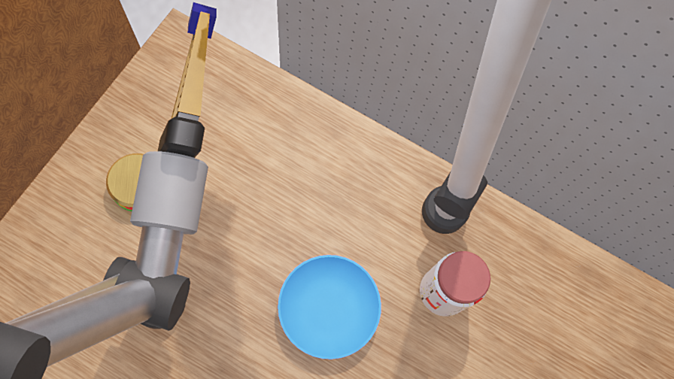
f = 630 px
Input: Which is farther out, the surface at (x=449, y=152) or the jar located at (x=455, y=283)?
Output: The surface at (x=449, y=152).
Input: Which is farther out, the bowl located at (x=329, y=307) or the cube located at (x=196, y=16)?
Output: The bowl.
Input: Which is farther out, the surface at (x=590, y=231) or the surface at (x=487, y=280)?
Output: The surface at (x=590, y=231).
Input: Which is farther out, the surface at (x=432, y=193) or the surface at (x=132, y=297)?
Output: The surface at (x=432, y=193).
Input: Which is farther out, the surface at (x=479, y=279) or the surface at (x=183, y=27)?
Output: The surface at (x=183, y=27).
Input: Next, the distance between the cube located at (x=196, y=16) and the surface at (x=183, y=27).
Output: 38.4 cm.
